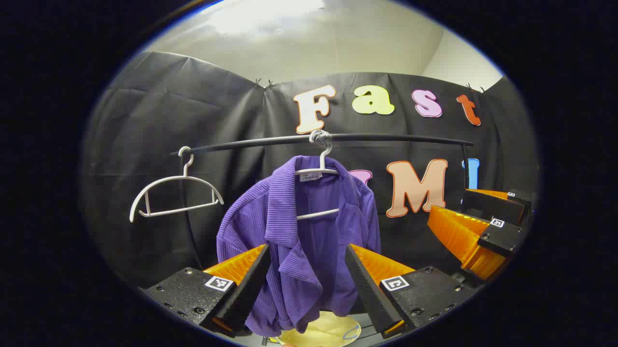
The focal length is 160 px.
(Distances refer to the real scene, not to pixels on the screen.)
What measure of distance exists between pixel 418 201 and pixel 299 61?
1415mm

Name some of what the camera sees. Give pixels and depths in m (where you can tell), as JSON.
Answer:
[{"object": "black rail", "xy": [318, 140], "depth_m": 0.293}, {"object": "empty white hanger", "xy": [176, 195]}, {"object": "purple shirt", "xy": [300, 231]}, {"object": "pale yellow hamper", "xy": [324, 332]}]

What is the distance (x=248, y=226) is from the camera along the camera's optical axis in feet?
0.580

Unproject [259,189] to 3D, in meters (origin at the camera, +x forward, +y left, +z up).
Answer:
(0.199, 0.066, -0.022)

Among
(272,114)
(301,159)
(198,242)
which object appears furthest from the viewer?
(272,114)

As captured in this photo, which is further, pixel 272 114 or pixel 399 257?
pixel 272 114

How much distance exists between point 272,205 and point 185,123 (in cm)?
61.4

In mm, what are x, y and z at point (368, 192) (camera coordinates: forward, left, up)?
(350, -145, -48)

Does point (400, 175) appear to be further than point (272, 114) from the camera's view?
No

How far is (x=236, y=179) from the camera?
2.339ft

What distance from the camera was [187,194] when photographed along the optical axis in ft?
1.515

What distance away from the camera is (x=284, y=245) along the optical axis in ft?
0.556

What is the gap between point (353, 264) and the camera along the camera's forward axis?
101 millimetres

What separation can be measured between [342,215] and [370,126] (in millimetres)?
578

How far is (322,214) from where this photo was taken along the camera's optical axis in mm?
279

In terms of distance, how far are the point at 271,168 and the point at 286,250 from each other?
28.45 inches

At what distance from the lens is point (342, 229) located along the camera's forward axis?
289 mm

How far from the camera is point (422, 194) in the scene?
0.528 m
